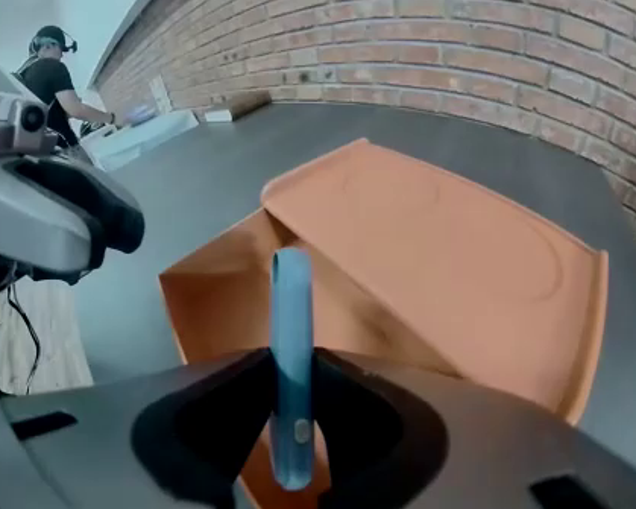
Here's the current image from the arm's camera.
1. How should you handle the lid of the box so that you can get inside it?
Grip its edge and slide it aside gently.
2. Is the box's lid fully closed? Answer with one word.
No
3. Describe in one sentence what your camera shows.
A gripper holds a blue, tube-like object over a partly open orange box on a grey table, with a brick wall behind it and a person wearing a headset in the background.
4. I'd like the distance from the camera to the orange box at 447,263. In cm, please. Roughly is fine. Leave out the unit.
13
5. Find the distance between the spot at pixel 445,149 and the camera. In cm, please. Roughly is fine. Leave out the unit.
36
